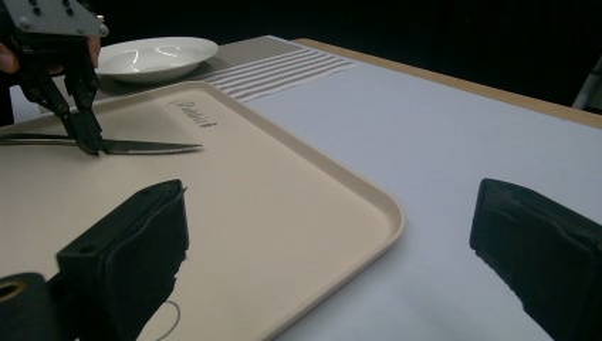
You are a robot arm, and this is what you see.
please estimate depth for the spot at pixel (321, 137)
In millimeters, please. 336 millimeters
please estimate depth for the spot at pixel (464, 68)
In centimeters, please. 145.7 centimeters
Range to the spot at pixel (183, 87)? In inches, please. 17.4 inches
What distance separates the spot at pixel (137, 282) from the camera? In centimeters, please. 6.4 centimeters
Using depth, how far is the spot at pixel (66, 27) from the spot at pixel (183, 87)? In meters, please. 0.195 meters
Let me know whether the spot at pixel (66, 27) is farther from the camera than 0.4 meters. No
